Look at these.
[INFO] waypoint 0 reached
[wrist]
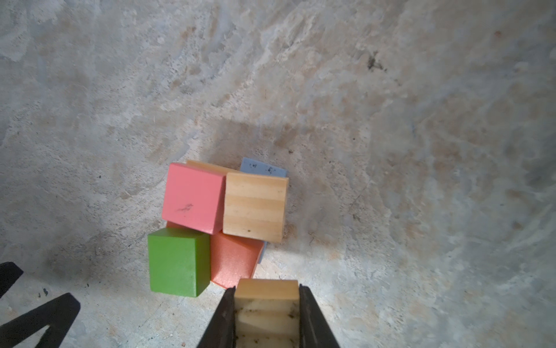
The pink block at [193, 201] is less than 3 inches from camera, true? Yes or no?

no

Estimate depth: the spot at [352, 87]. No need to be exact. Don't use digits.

five inches

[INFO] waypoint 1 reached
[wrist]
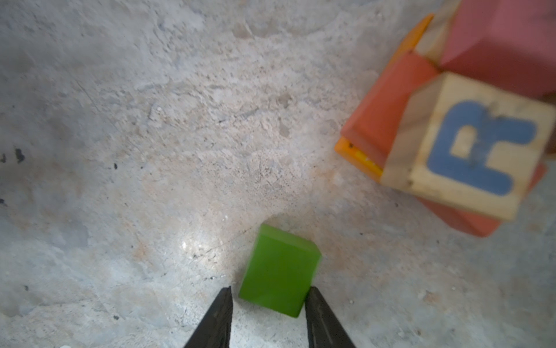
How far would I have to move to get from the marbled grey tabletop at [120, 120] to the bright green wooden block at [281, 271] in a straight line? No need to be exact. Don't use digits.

four inches

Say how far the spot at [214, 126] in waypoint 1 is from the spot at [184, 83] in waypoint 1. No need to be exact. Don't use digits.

one inch

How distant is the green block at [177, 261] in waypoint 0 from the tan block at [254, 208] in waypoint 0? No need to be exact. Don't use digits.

two inches

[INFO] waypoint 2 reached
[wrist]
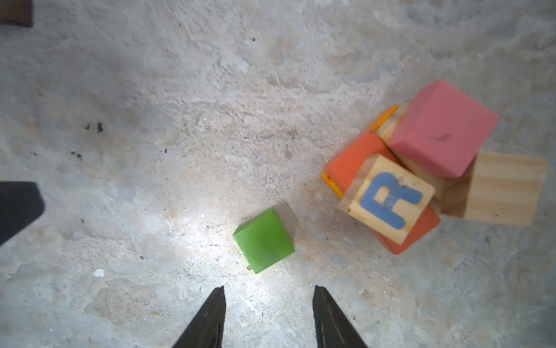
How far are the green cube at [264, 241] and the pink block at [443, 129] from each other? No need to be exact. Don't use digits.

four inches

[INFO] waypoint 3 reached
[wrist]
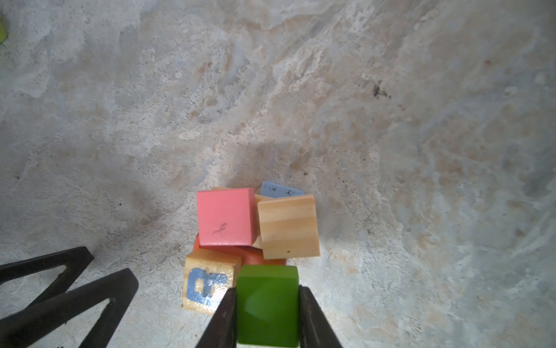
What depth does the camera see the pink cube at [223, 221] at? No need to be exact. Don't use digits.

four inches

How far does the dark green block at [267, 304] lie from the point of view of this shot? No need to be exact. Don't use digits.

three inches

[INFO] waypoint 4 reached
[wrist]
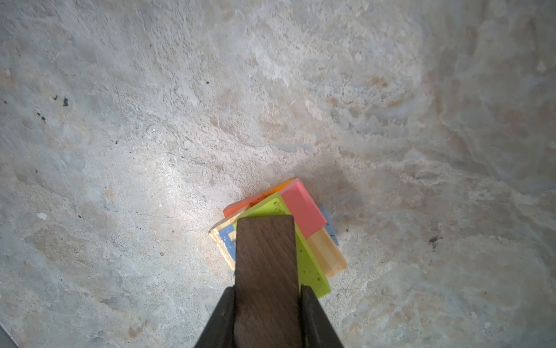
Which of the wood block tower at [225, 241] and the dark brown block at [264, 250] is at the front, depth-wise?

the dark brown block

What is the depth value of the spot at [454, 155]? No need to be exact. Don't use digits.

six inches

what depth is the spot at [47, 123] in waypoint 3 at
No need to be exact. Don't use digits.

seven inches

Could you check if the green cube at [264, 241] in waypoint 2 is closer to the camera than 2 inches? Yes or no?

no

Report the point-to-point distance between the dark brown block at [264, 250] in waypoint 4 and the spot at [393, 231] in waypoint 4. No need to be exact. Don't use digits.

five inches

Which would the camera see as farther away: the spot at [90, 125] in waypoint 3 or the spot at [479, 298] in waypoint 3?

the spot at [90, 125] in waypoint 3

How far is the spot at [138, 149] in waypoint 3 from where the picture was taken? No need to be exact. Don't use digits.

six inches

